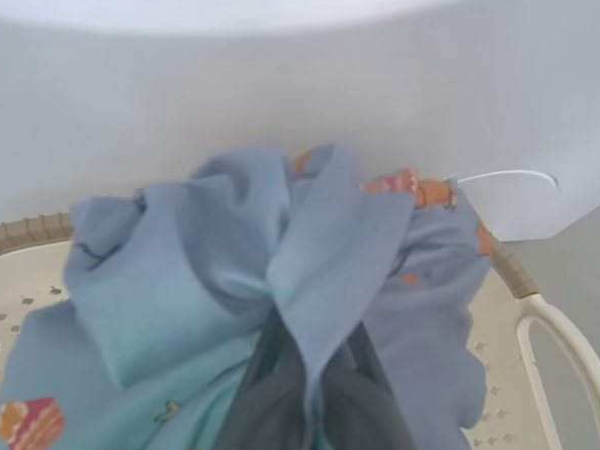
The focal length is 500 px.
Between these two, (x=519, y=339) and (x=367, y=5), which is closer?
(x=367, y=5)

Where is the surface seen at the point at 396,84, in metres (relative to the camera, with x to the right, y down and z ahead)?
(0.040, -0.059, 0.206)

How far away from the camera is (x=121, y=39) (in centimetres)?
17.0

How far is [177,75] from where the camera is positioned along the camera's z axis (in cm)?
18.4

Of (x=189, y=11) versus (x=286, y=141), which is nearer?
(x=189, y=11)

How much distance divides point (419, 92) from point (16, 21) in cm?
15.2

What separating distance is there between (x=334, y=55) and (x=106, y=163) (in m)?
0.109

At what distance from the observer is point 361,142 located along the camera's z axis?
233 mm

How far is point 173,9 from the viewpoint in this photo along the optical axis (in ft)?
0.563

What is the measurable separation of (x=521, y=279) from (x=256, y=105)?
6.20 inches

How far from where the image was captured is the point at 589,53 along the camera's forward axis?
0.202 m

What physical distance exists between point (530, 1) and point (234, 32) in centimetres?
10.9

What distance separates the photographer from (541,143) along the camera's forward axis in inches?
10.41

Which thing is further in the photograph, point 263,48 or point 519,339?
point 519,339

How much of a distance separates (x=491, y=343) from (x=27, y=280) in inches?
9.13

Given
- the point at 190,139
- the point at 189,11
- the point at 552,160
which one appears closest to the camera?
the point at 189,11

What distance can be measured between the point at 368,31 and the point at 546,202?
223 mm

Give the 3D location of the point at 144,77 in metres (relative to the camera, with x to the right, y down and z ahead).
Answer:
(-0.057, -0.054, 0.183)

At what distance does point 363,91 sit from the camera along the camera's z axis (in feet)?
0.679

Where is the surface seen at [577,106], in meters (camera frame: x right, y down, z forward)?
(0.136, -0.058, 0.237)

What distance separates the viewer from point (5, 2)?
159 millimetres

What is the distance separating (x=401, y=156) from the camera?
0.821ft

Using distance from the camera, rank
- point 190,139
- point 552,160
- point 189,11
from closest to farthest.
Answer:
point 189,11
point 190,139
point 552,160
